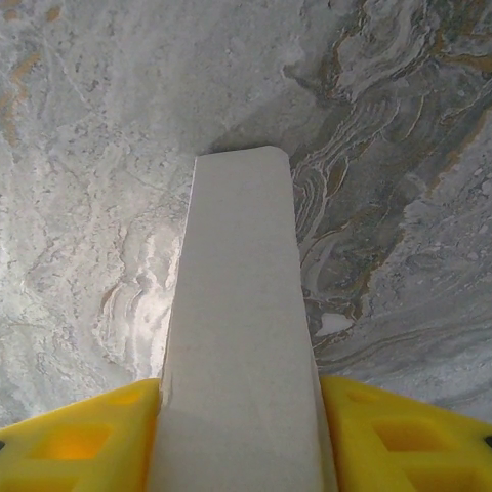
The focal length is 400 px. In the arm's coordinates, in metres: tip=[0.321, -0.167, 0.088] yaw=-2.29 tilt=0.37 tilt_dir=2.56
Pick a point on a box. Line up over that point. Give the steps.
Box: at (234, 309)
Where the gripper would land: (227, 193)
Gap right in the image ≈ 0.000 m
Gap up in the image ≈ 0.015 m, ignoring height (the point only appears below the landing spot because of the viewpoint)
Image right, in the arm's axes = (cos(yaw), sin(yaw)) = (cos(-2.29), sin(-2.29)) = (-0.659, -0.752)
Image up, in the arm's axes = (-sin(yaw), cos(yaw)) = (0.752, -0.659)
Move = gap right × image right + gap up × image up = 0.000 × (-0.659, -0.752) + 0.015 × (0.752, -0.659) = (0.011, -0.010) m
Goal = tip + move = (0.321, -0.167) + (0.011, -0.010) = (0.332, -0.177) m
Distance to move = √(0.011² + (-0.010)²) = 0.015 m
Lined up to begin with (within 0.02 m)? 0.015 < 0.02, so yes
